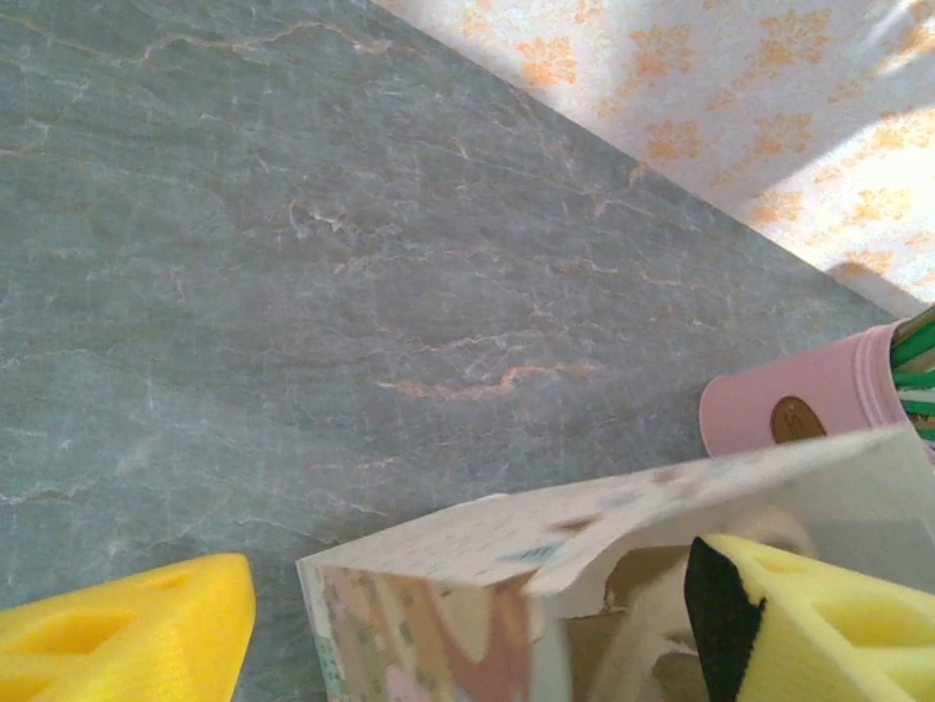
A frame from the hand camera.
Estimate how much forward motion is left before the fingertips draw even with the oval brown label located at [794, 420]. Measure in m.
0.289 meters
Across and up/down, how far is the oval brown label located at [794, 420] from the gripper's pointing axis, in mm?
Right: 238 millimeters / down: 154 millimeters
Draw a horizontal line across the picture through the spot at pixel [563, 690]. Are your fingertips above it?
Yes
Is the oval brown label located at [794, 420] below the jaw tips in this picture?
No
